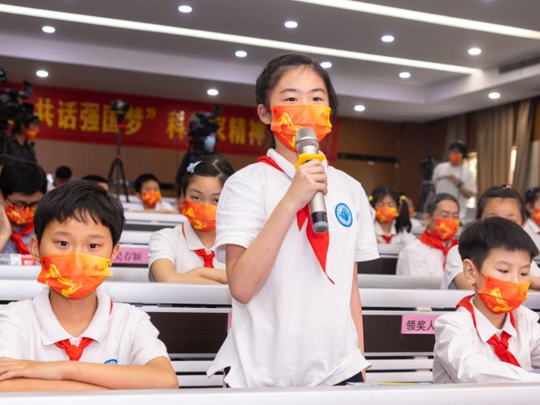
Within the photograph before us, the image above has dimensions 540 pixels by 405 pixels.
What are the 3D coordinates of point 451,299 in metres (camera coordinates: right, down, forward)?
(0.55, 0.29, 1.96)

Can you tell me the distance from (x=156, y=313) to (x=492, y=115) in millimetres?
9881

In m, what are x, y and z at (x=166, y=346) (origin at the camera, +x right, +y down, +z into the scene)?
(-0.27, 0.38, 1.72)

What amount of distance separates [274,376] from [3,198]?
1.81m

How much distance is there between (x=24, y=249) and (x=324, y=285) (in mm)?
1794

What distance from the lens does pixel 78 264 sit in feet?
4.39

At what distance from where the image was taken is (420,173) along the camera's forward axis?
12513mm

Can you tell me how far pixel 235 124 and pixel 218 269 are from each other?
970 cm

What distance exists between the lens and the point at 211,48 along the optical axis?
28.8 feet

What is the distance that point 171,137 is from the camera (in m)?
11.4

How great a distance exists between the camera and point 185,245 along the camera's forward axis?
233 centimetres

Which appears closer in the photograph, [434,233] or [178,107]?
[434,233]

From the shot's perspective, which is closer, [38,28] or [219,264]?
[219,264]

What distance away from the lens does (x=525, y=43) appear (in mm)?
7884

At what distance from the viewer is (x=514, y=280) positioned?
1746 mm

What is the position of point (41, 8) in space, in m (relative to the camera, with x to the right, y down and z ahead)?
(-2.55, -2.17, 7.43)

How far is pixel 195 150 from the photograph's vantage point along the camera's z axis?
22.1 ft

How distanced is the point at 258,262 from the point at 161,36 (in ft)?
24.9

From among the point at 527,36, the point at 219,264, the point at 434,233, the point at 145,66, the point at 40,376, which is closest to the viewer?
the point at 40,376

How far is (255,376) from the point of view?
1163mm

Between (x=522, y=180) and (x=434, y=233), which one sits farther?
(x=522, y=180)

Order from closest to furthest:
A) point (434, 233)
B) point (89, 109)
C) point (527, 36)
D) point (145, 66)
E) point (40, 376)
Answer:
1. point (40, 376)
2. point (434, 233)
3. point (527, 36)
4. point (145, 66)
5. point (89, 109)

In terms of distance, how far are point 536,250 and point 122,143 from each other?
10.00 m
